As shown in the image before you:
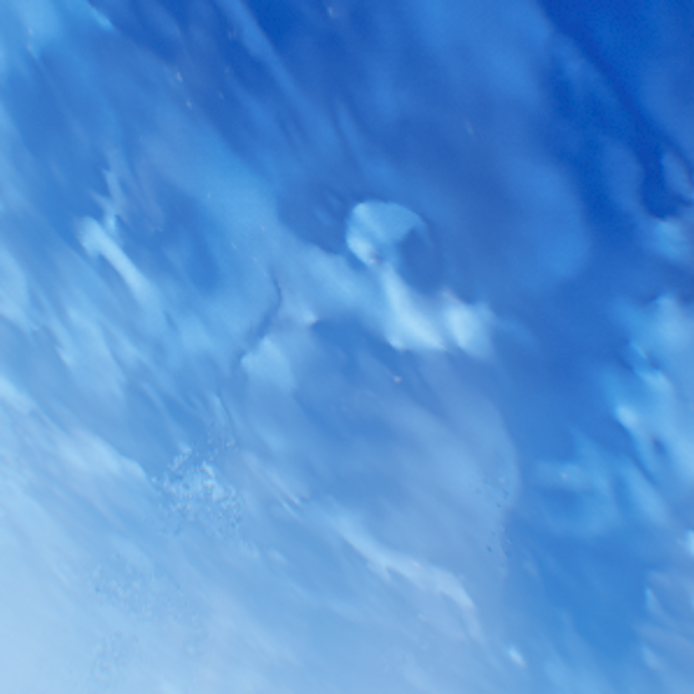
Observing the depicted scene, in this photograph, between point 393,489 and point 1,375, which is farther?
point 1,375

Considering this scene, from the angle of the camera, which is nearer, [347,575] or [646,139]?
[646,139]

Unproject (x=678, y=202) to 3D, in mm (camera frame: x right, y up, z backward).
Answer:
(3872, 1800, -9396)

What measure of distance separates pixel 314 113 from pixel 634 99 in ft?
13.7

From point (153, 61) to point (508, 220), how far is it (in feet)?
19.5

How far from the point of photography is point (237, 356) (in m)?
16.0

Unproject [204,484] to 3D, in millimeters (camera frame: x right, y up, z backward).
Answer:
(-4052, -3672, -21171)

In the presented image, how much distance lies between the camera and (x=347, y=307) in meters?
13.3

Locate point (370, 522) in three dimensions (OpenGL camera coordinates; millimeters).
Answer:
(380, -3847, -18296)

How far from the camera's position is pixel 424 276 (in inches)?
473

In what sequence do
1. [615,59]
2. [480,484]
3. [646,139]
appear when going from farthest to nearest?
1. [480,484]
2. [646,139]
3. [615,59]

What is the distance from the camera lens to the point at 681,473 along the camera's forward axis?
1275 centimetres

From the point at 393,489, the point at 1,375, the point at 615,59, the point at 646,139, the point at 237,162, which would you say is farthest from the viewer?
the point at 1,375

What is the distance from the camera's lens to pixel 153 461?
856 inches

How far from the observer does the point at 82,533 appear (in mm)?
29576

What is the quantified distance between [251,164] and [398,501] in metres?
8.49

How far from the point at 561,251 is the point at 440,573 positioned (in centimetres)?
1011

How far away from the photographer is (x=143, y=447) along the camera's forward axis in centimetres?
2138

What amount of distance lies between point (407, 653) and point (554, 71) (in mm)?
17735

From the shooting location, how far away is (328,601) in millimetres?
22589

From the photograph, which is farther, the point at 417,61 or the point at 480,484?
the point at 480,484

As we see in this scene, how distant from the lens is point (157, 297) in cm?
1575

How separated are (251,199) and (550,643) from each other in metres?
12.1
